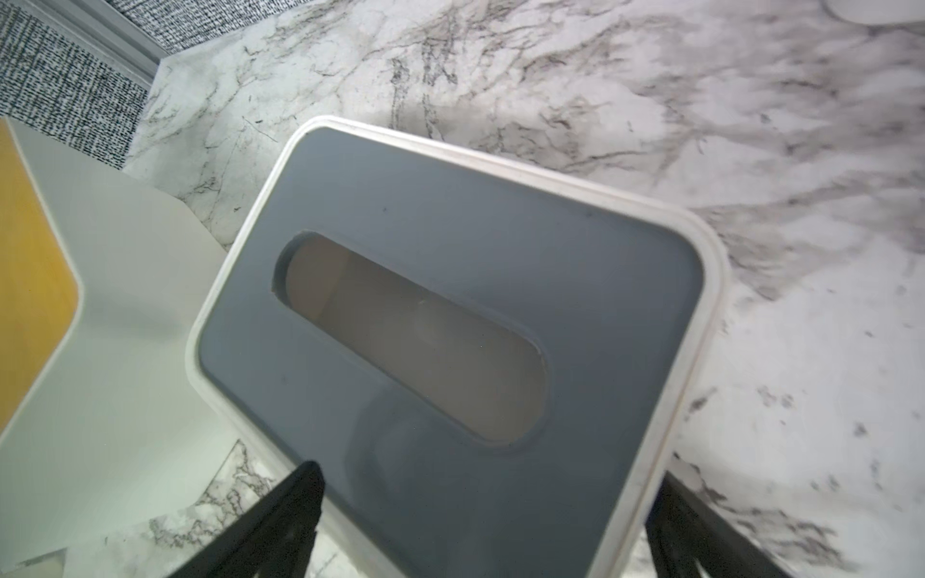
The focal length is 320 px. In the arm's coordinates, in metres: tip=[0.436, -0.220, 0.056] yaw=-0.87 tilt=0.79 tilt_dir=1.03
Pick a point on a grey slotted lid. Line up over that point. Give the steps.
Grey slotted lid: pixel (575, 260)
Spot straight below the gripper: (472, 477)
Offset right in the image ≈ 0.033 m
Offset up in the image ≈ 0.055 m
Image right, in the arm's axes = (cos(yaw), sin(yaw)) = (cos(-0.87), sin(-0.87)) = (0.645, -0.764)
Image up, in the arm's axes = (-sin(yaw), cos(yaw)) = (0.764, 0.645)
Move = offset right · image right + offset up · image up = 0.033 · (0.645, -0.764) + 0.055 · (0.764, 0.645) = (0.063, 0.010) m
New position = tip + move = (0.436, -0.220) + (0.063, 0.010) = (0.499, -0.210) m
Distance to move = √(0.063² + 0.010²) = 0.064 m
Lined up to begin with (within 0.02 m)? 0.064 ≥ 0.02, so no
